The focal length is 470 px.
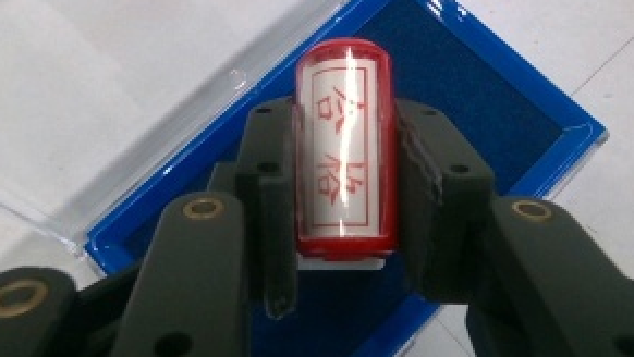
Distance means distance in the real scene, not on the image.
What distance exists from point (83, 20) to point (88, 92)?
0.028 m

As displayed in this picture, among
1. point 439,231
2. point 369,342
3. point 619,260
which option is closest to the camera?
point 439,231

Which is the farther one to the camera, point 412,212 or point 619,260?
point 619,260

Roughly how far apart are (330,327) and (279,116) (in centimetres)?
6.0

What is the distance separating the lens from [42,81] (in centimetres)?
15.9

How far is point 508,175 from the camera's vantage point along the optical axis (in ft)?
0.453

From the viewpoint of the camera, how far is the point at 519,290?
0.066 metres

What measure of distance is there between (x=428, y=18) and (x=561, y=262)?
0.339 ft

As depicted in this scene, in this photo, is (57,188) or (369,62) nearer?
(369,62)

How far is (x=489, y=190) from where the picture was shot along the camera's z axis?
83 mm

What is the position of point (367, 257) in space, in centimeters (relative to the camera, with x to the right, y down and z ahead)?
(1.1, 1.7, 10.2)

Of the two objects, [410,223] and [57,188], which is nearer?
[410,223]

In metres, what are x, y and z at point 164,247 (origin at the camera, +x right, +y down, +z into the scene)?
(-0.022, 0.010, 0.069)

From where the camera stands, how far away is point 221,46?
0.163m

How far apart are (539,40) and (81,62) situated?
0.517ft

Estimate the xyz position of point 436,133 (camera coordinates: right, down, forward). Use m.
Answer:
(0.025, -0.009, 0.098)

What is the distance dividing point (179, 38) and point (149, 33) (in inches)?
0.43

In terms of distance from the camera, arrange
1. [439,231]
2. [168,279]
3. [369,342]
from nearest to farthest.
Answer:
[168,279]
[439,231]
[369,342]

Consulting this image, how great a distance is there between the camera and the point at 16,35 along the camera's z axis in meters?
0.163

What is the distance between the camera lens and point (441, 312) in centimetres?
14.3

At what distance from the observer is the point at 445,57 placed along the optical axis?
14.7cm

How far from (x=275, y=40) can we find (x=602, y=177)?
0.117 meters

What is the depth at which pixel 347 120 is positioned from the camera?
101 mm
